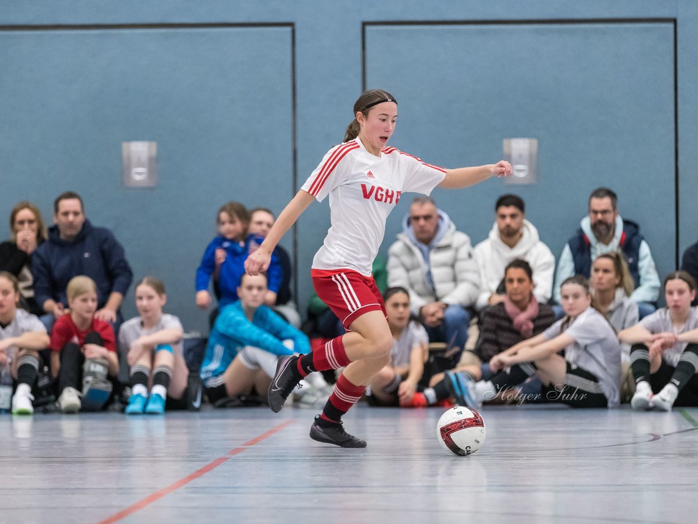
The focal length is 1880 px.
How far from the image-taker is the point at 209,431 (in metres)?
12.3

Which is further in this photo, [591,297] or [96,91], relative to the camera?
[96,91]

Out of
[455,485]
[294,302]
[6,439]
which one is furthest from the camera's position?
[294,302]

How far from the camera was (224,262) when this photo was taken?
18.0 m

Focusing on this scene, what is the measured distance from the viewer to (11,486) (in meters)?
7.76

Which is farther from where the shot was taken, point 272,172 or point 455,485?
point 272,172

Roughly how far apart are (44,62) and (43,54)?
9 cm

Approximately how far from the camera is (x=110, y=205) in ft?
67.4

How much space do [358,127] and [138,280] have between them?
9.80 metres

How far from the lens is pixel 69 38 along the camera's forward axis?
2036 centimetres

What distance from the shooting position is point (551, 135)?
66.6 ft

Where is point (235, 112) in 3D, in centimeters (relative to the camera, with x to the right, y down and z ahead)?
(-124, -163, 2052)

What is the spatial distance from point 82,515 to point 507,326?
10166mm

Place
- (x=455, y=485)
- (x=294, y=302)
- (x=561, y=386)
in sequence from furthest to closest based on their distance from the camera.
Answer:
(x=294, y=302) > (x=561, y=386) > (x=455, y=485)

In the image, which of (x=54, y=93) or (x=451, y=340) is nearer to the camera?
(x=451, y=340)

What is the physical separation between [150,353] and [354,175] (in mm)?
6576

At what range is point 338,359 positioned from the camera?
10.1 meters

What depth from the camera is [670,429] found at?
11715 millimetres

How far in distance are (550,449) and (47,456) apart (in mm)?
2631

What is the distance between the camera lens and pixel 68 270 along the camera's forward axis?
17781 millimetres

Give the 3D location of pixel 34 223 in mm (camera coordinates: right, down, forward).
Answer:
(-3102, -383, 18529)

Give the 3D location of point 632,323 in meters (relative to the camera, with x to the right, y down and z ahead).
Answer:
(2.47, 0.54, 16.42)

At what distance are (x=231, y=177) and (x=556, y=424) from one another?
27.3 ft
